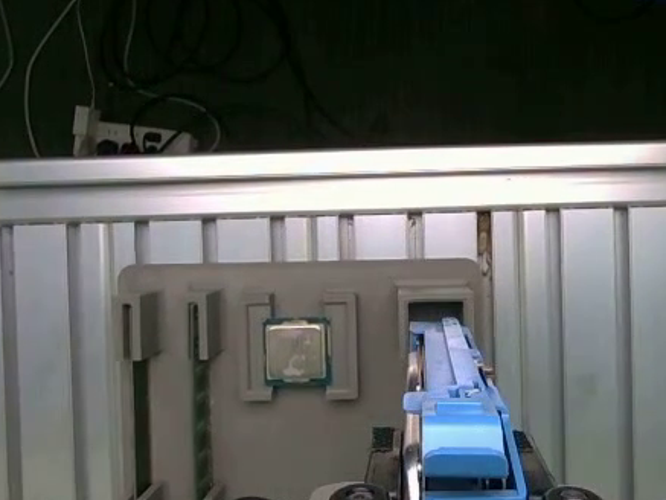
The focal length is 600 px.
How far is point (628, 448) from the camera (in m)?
0.35
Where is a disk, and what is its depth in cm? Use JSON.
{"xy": [453, 383], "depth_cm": 17.7}
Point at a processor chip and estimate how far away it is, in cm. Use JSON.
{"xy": [297, 351], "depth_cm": 33.0}
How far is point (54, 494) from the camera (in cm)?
35.0
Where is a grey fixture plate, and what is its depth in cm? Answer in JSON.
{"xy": [232, 461], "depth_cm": 34.4}
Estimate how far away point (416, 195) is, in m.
0.35
